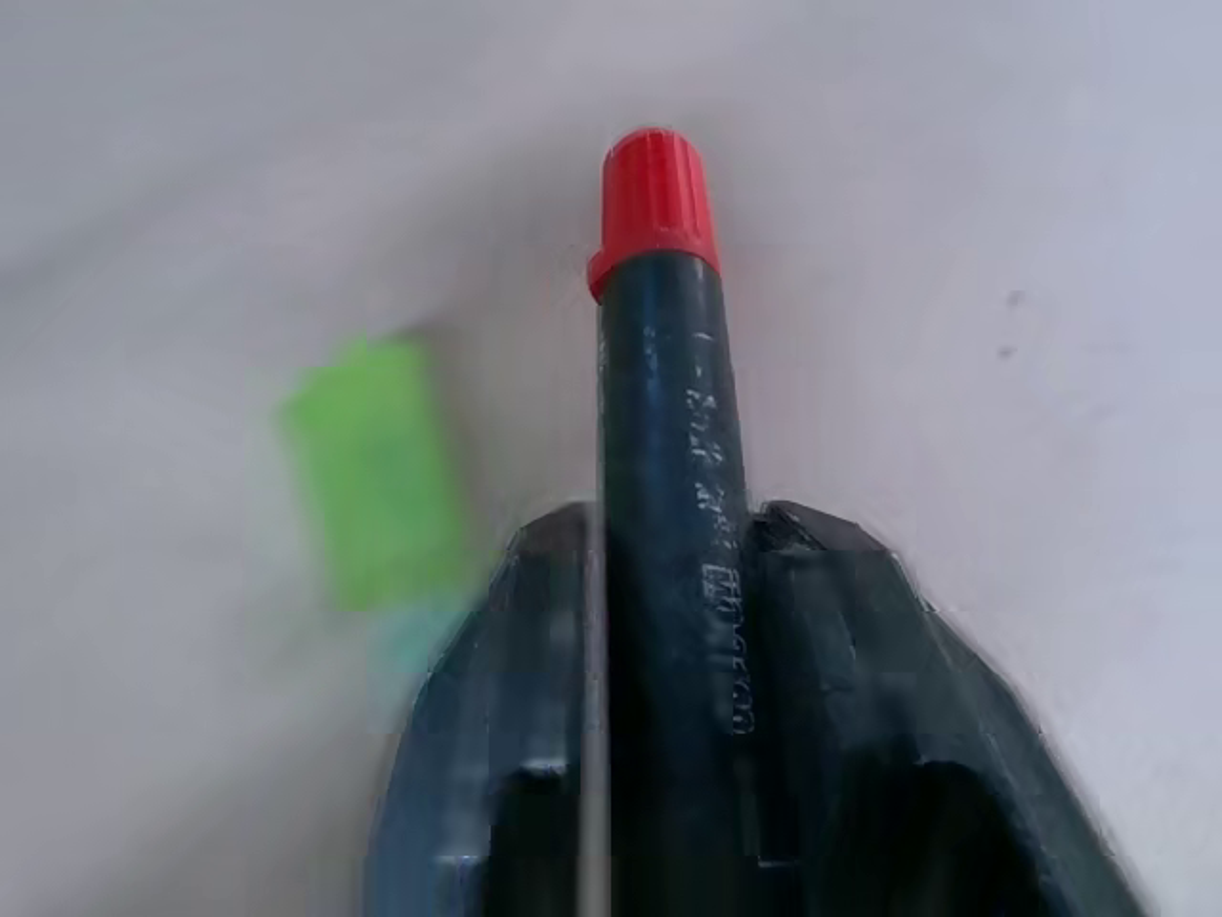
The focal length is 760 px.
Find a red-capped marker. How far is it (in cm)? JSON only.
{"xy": [659, 383], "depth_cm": 9.3}
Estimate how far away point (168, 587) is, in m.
0.105
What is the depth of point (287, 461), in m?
0.112
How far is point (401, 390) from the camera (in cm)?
11.7
